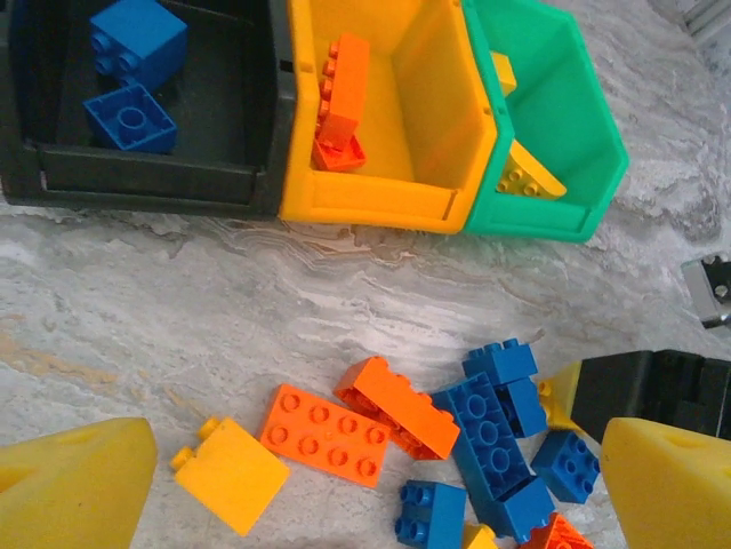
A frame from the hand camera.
With respect to the black container near <232, 97>, where is the yellow lego near <232, 474> in depth from the camera: closer or farther? Closer.
Relative to the blue lego near <138, 39>, is the gripper on the left side? (Y/N) N.
In the image, to move the yellow lego near <232, 474> to the black container near <232, 97>, is the direction down or up? Up.
With the gripper not moving, is it right or left that the black container near <232, 97> must go in the image to align with it? Right.
As the picture shows it, must the yellow lego near <232, 474> be moved right or left so that it lines up with the unmoving gripper? Right.
Hey, in this wrist-cam shot, is the yellow lego near <232, 474> down or up from the blue lego near <138, 39>? Down.
